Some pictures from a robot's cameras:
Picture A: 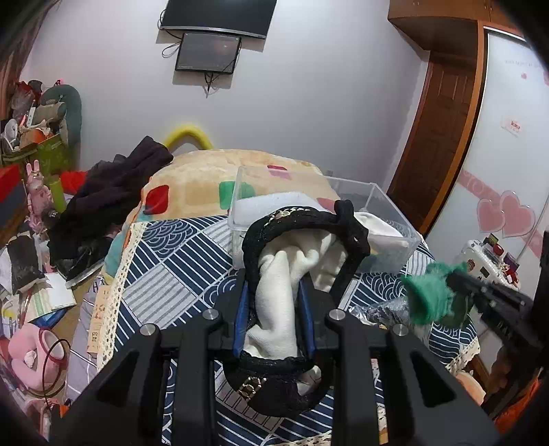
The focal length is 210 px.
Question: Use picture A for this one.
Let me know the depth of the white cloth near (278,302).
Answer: About 9.3 centimetres.

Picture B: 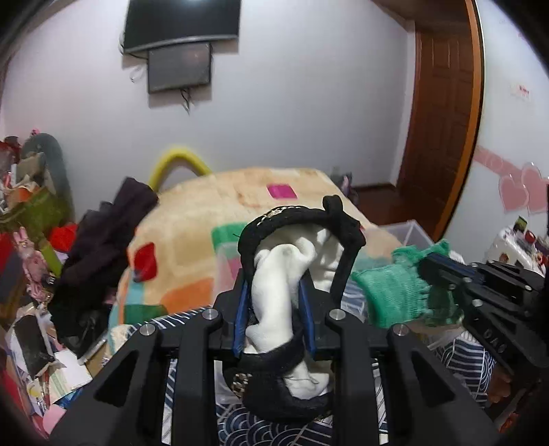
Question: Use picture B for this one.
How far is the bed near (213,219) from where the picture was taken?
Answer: Approximately 50.0 centimetres.

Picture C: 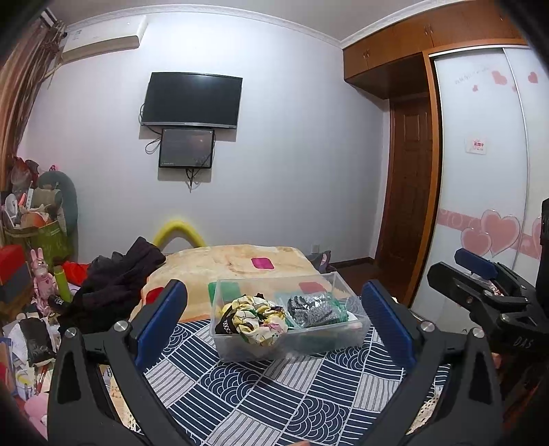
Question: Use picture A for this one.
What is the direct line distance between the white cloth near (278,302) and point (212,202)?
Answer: 49.9 centimetres

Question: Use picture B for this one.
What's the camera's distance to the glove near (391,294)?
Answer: It's roughly 13.3 centimetres from the lens.

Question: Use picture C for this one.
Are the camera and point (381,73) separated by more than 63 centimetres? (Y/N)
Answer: Y

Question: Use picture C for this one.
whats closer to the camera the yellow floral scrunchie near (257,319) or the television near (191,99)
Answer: That's the yellow floral scrunchie.

